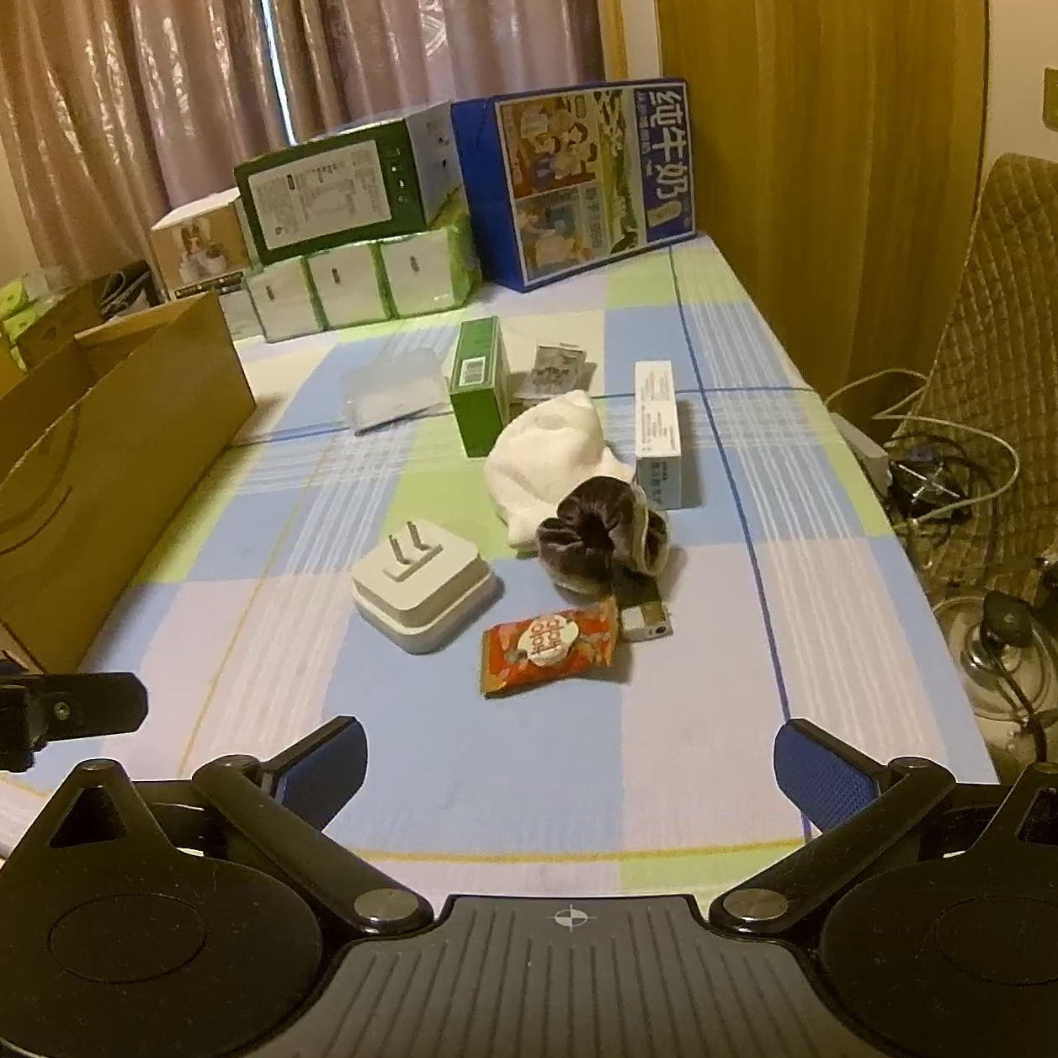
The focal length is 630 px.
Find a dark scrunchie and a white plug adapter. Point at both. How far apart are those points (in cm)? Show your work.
Dark scrunchie: pixel (602, 542), depth ≈ 32.6 cm
White plug adapter: pixel (425, 584), depth ≈ 31.5 cm
Difference across the image ≈ 9.2 cm
Depth difference = 32.6 − 31.5 = 1.1 cm
Straight-line distance = √(difference across the image² + depth difference²) = √(9.2² + 1.1²) = 9.3 cm
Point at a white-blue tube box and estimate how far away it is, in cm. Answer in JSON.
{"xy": [658, 433], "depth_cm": 37.0}
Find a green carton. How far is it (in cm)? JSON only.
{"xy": [480, 386], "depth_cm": 40.6}
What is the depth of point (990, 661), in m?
0.425
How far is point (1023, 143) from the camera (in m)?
0.553
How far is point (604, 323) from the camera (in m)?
0.577
